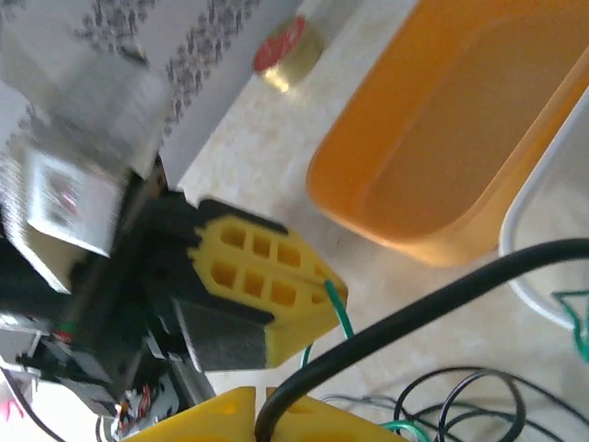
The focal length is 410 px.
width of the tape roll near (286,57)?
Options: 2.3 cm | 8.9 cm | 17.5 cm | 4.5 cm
8.9 cm
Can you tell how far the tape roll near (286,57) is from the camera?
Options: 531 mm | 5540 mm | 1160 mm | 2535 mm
531 mm
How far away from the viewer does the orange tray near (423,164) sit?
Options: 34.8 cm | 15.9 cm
34.8 cm
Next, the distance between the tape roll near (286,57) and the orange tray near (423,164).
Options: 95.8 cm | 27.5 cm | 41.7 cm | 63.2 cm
27.5 cm
